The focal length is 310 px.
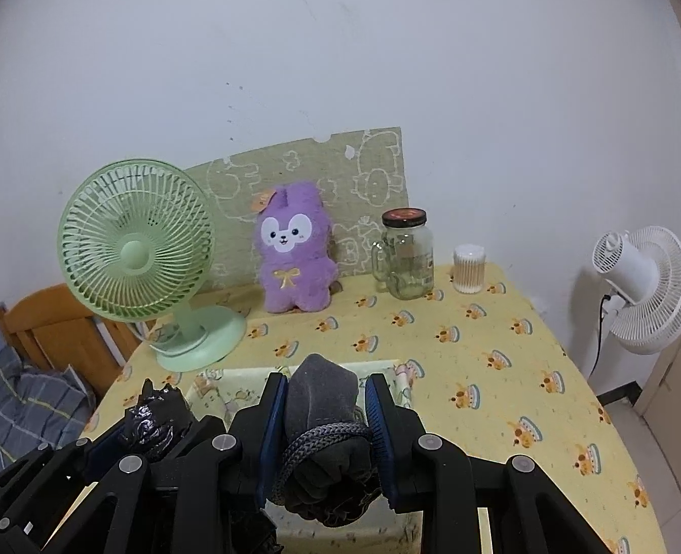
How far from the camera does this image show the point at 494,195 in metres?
0.556

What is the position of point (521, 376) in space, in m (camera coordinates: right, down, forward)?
(0.224, 0.116, 0.322)

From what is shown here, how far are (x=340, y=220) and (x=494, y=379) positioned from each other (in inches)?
15.38

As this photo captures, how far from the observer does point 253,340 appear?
48.6 cm

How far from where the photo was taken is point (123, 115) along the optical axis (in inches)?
18.49

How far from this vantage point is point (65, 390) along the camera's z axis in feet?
2.075

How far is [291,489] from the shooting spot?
0.277 feet

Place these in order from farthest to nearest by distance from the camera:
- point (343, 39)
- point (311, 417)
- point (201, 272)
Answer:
point (343, 39), point (201, 272), point (311, 417)

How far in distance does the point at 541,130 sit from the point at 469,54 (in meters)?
0.208

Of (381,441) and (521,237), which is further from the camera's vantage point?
(521,237)

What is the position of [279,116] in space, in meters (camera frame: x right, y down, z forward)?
(-0.104, -0.288, 0.501)

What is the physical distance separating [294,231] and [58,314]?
2.617 feet

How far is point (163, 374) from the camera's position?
42.8cm

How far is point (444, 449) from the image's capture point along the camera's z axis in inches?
2.79

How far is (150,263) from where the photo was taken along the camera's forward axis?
1.059 feet

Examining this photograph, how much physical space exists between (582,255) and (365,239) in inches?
21.62

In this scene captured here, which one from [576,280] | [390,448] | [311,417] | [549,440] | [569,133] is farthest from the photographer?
[576,280]

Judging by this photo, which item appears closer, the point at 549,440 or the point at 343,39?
the point at 549,440

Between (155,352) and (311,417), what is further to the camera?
(155,352)

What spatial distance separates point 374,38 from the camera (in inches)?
17.08

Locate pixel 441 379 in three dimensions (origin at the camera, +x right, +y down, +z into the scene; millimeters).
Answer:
(123, 121, 348)

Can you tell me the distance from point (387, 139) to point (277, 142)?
197mm

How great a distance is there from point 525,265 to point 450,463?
2.232 feet
